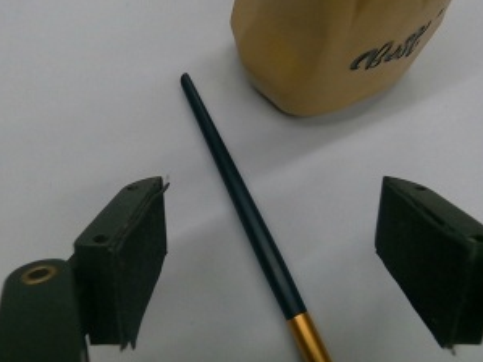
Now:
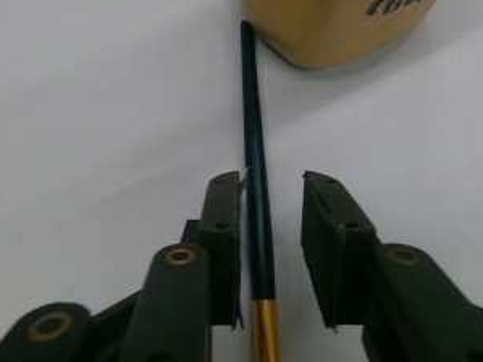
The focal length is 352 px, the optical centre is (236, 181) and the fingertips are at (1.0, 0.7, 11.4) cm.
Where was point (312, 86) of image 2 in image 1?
[301, 133]
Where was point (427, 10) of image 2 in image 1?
[408, 66]
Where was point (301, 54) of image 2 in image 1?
[292, 101]
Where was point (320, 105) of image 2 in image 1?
[309, 151]
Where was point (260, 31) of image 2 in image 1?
[254, 80]
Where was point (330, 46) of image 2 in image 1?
[317, 96]
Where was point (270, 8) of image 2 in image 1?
[262, 61]
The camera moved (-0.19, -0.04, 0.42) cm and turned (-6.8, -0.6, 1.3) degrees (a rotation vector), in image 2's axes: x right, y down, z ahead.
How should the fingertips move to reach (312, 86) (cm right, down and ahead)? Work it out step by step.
Match in image 1: (301, 133)
Lens distortion: small
With the camera's turn undone = (301, 133) rotated by (6.8, 0.6, -1.3) degrees = (305, 88)
Disparity in x = 305 - 312 = -7 px, too small to triangulate
Depth: about 13.9 cm
Right of the camera = (x - centre x) * depth / focal length = (312 - 236) * 13.9 / 352 = 3.0 cm
Down from the camera = (y - centre y) * depth / focal length = (86 - 181) * 13.9 / 352 = -3.8 cm
Offset = (right, down, depth) - fingertips = (3.0, -3.8, 13.9) - (1.0, 0.7, 11.4) = (2.0, -4.5, 2.5) cm
Between the fingers? no
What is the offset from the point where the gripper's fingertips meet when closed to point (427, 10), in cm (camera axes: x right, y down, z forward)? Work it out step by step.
Match in image 1: (408, 66)
Lens distortion: small
With the camera's turn undone = (408, 66) rotated by (6.8, 0.6, -1.3) degrees = (418, 13)
Disparity in x = 418 - 427 = -9 px, too small to triangulate
Depth: about 13.0 cm
Right of the camera = (x - centre x) * depth / focal length = (427 - 236) * 13.0 / 352 = 7.1 cm
Down from the camera = (y - centre y) * depth / focal length = (10 - 181) * 13.0 / 352 = -6.3 cm
Offset = (right, down, depth) - fingertips = (7.1, -6.3, 13.0) - (1.0, 0.7, 11.4) = (6.1, -7.0, 1.6) cm
Between the fingers? no
